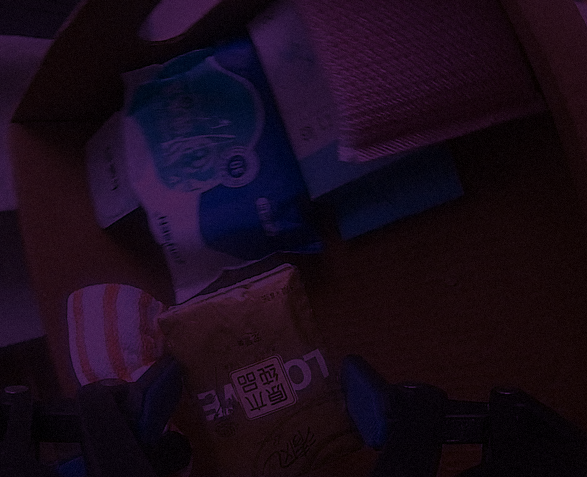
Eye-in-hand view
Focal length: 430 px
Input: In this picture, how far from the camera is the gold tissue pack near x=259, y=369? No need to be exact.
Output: 5 in
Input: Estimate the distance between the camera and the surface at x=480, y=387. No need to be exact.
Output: 7 in
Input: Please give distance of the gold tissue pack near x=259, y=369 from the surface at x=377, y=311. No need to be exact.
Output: 4 in
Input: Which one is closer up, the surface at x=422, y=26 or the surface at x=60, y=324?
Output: the surface at x=422, y=26
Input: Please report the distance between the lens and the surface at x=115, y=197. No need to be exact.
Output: 10 in
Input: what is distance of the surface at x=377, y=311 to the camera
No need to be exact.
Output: 8 in
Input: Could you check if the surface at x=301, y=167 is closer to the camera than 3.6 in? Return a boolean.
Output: false
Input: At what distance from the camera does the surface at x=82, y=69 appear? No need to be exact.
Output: 9 in
